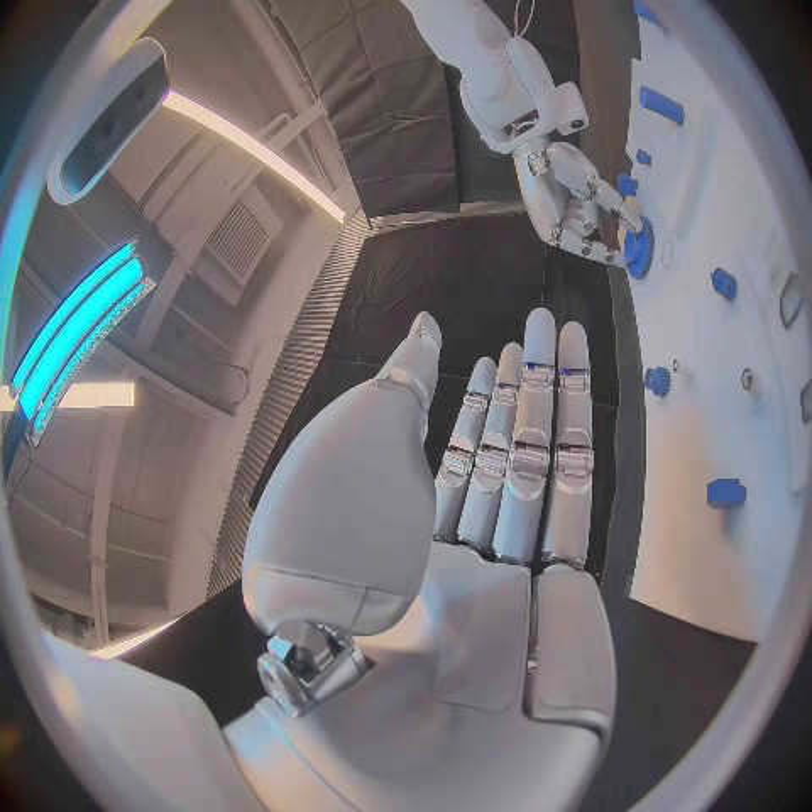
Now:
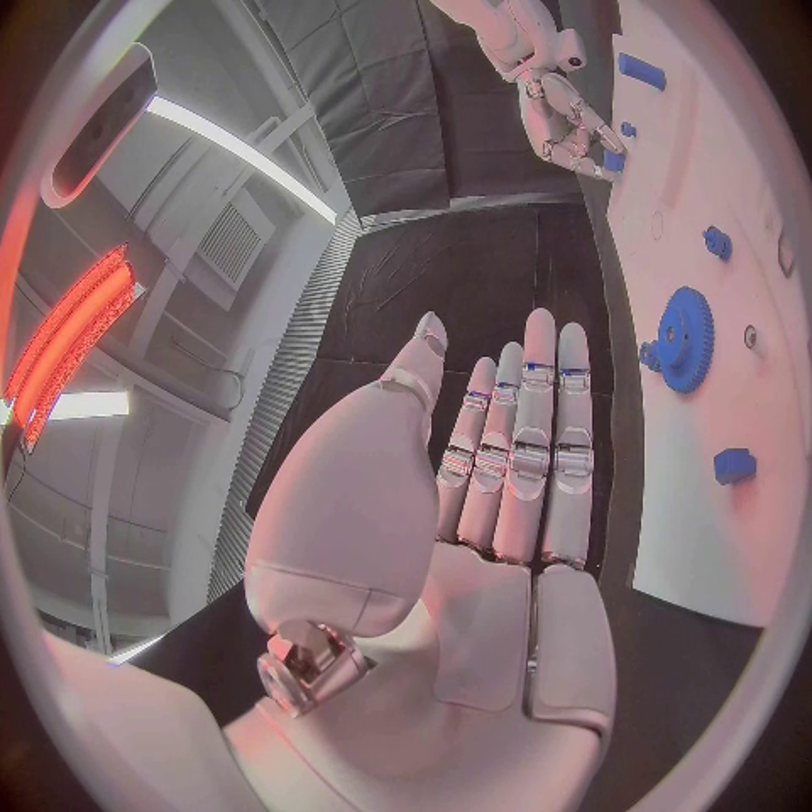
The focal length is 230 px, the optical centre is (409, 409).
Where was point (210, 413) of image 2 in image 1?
[214, 407]
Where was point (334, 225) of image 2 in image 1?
[342, 224]
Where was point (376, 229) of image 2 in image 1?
[385, 230]
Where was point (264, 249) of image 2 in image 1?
[272, 245]
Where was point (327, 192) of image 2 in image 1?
[336, 190]
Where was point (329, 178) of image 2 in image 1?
[338, 177]
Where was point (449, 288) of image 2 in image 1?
[457, 293]
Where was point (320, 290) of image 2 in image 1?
[327, 289]
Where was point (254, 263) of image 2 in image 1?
[262, 259]
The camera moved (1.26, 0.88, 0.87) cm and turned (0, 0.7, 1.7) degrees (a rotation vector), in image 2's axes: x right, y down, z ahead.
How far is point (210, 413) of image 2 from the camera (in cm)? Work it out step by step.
Match in image 1: (214, 407)
Lens distortion: too large to triangulate
Estimated depth ≈ 141.2 cm
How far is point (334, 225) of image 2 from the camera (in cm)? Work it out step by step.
Match in image 1: (342, 224)
Lens distortion: too large to triangulate
Estimated depth ≈ 173.3 cm
